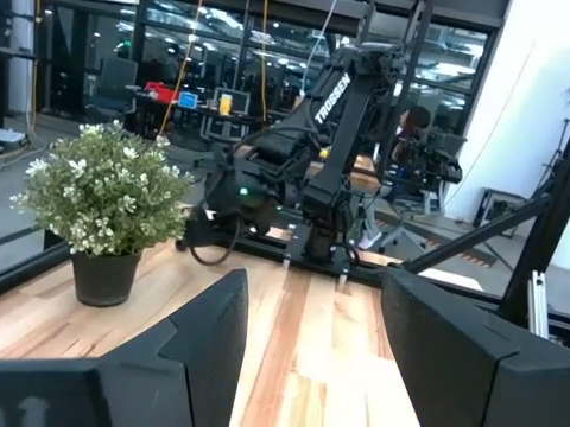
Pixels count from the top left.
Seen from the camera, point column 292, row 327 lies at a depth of 56 cm.
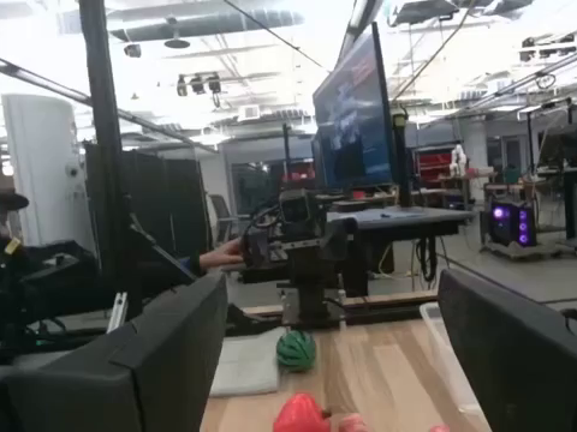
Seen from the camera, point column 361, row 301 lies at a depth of 86 cm.
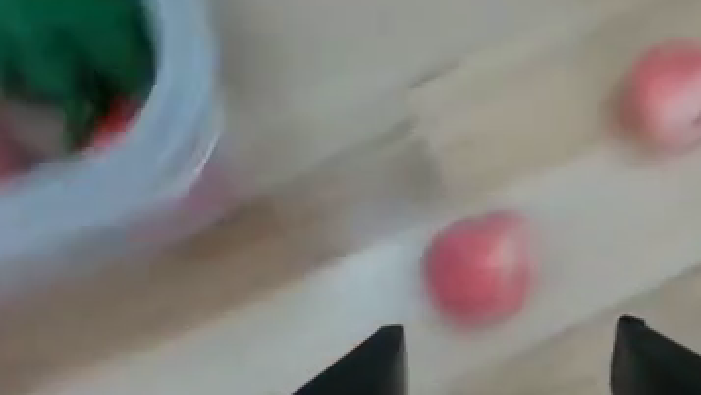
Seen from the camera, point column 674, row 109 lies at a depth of 17 cm.
